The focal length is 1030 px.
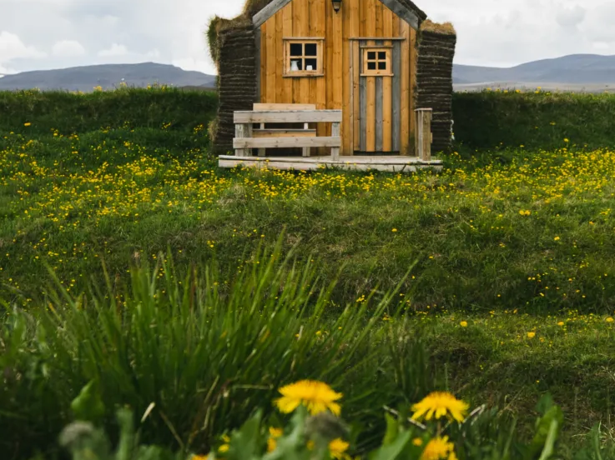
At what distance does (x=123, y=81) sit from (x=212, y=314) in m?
21.9

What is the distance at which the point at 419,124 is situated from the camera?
63.2 feet

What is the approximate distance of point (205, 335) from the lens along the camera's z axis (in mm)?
2699

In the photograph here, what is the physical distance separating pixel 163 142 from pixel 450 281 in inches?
405

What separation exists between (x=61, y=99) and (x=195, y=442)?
20033 millimetres

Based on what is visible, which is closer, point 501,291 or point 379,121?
point 501,291

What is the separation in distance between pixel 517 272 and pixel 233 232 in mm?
3486

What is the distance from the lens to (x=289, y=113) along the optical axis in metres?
18.9

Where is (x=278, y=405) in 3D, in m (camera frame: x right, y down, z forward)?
(-0.06, 0.35, 2.05)

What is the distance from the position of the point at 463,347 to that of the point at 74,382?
655cm

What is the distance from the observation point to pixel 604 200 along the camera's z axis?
1386 centimetres

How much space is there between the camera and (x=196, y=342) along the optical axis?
9.33 ft

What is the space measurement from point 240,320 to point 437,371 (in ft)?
5.07

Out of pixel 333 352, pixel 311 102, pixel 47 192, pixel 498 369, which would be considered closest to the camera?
pixel 333 352

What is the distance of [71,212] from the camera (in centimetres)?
1400

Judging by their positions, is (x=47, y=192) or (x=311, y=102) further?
(x=311, y=102)

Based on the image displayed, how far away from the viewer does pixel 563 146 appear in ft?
66.3

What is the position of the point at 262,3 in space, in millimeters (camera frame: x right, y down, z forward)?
(-813, -4209, 19748)

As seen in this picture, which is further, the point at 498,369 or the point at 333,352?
the point at 498,369

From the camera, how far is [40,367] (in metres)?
2.64

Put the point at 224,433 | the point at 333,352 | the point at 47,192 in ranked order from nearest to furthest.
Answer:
the point at 224,433, the point at 333,352, the point at 47,192

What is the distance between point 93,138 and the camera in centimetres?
1980

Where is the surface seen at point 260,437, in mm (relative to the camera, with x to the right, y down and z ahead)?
(-95, 426, 2083)
